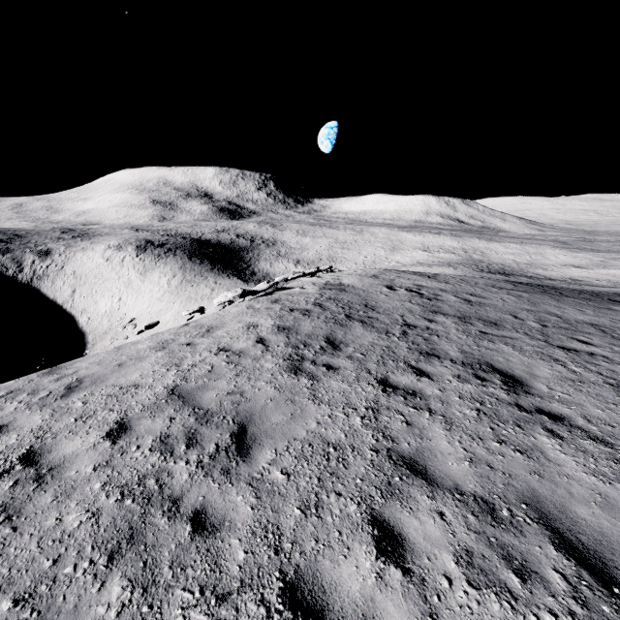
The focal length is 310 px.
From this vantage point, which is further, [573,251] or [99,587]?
[573,251]

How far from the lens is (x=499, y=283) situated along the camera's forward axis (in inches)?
731

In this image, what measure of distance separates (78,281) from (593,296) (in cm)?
7988

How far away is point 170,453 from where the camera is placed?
172 inches

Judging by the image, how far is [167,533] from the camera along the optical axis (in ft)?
10.8

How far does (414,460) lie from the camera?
436 cm

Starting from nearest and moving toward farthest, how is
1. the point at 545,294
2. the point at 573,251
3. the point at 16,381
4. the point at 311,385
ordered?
the point at 311,385 → the point at 16,381 → the point at 545,294 → the point at 573,251

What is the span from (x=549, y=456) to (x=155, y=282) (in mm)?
71274

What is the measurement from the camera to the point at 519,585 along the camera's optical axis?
2891 mm

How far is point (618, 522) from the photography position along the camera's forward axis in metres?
3.53

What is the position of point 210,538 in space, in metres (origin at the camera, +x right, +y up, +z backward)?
(-1.04, -2.39, -3.24)

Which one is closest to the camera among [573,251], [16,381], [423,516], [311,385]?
[423,516]

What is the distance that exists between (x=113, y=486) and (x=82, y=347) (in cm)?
6140

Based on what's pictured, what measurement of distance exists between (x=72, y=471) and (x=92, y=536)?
1.17 meters

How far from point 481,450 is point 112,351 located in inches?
347

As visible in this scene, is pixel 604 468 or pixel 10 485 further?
pixel 604 468

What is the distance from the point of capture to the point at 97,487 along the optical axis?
379 centimetres

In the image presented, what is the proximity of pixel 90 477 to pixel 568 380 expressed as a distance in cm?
887

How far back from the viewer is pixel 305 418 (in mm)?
5223

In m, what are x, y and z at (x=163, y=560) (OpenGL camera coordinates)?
(-1.43, -2.44, -3.02)

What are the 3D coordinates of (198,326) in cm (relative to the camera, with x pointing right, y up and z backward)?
(-379, -57, -1049)

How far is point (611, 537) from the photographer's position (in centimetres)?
336

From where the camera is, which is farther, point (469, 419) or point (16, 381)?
point (16, 381)
